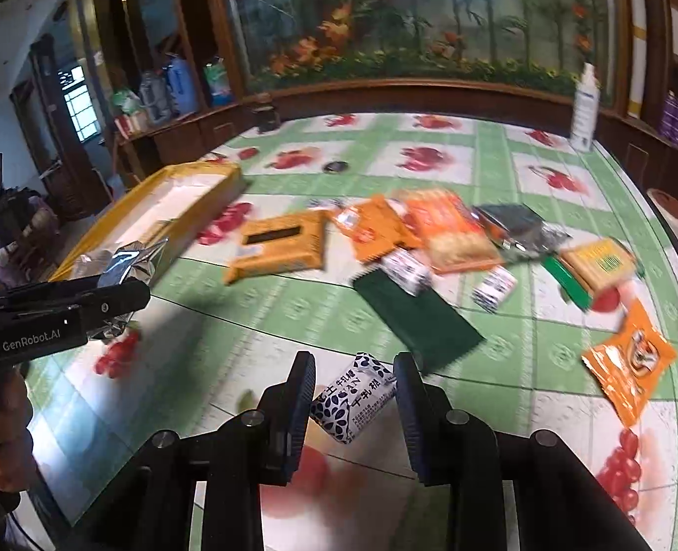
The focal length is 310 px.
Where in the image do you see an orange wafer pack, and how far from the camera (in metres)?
[276,248], 0.263 metres

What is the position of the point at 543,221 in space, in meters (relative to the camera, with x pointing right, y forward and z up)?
(0.182, 0.226, 0.050)

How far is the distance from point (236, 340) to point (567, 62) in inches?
57.49

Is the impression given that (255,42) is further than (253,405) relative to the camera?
Yes

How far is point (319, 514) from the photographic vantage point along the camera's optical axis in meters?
0.125

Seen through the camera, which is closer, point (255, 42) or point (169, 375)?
point (169, 375)

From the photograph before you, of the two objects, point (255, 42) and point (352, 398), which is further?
point (255, 42)

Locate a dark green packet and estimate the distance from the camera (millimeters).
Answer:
(418,322), 196 millimeters

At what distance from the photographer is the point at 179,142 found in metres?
1.406

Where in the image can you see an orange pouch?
(630, 362)

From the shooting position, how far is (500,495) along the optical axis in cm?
4.3

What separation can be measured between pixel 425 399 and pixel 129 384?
242 millimetres

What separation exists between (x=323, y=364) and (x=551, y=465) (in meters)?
0.159

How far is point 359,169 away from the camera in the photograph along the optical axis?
0.399 metres

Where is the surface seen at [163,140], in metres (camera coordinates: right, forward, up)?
(-1.023, 1.430, 0.780)

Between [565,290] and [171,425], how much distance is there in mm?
318

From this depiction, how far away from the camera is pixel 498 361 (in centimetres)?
17.3

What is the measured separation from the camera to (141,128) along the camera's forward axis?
1.489 metres

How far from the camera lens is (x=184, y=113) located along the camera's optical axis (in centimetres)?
140.3

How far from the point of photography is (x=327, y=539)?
0.114 meters
